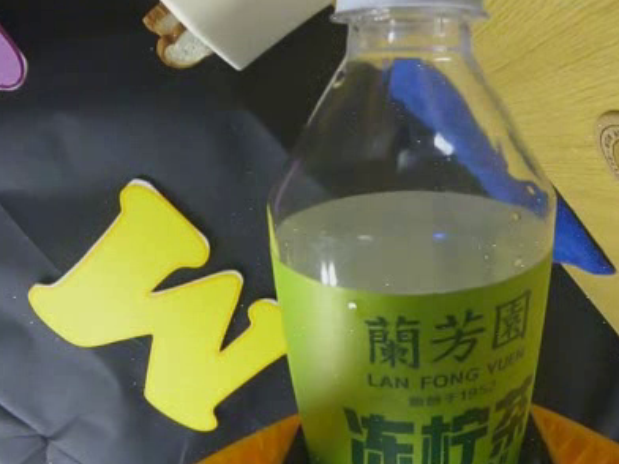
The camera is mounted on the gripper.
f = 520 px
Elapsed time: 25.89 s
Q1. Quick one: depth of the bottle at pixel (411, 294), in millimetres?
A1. The depth is 78 mm.

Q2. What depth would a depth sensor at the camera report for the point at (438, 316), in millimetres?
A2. Approximately 78 mm.

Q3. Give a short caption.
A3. Green-labelled drink bottle beside a yellow letter

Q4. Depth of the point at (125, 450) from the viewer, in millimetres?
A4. Somewhere near 718 mm.

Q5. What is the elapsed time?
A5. 25.89 s

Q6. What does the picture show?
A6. A clear bottle with a green Lan Fong Yuen label stands in front of a yellow letter-shaped piece on a black sheet, with a wooden surface to the right.

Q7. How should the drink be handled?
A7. Grip the bottle firmly around its body and keep it upright, without squeezing too hard.

